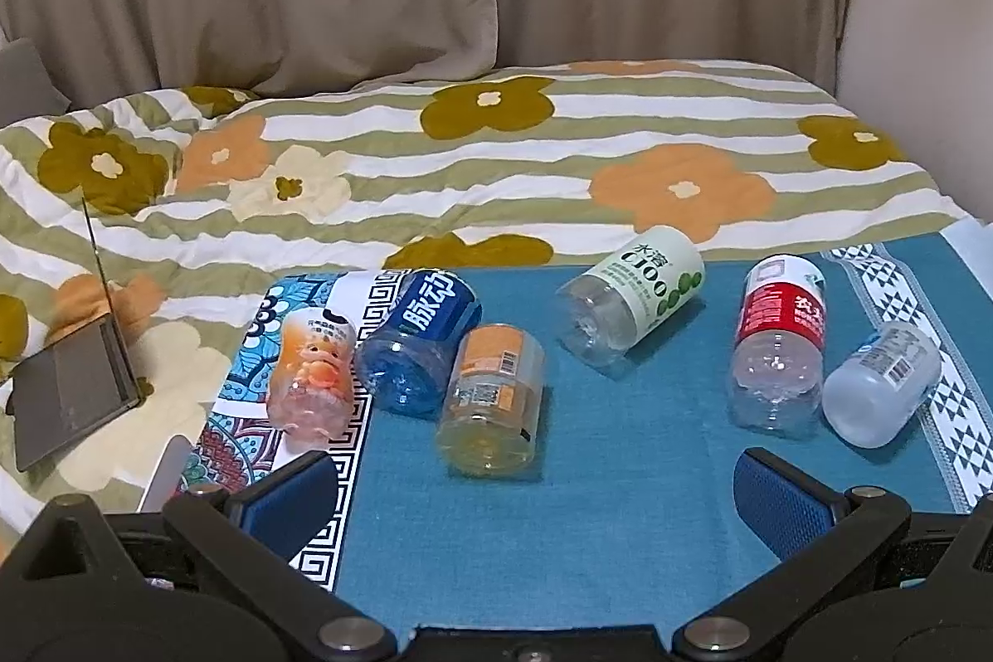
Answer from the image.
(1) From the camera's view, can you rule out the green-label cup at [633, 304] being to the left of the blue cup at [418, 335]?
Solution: yes
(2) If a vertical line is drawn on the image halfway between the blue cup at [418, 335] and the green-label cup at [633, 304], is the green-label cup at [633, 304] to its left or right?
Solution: right
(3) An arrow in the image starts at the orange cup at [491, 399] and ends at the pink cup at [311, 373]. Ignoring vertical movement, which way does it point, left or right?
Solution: left
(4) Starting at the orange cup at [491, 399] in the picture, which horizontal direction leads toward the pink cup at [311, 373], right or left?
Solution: left
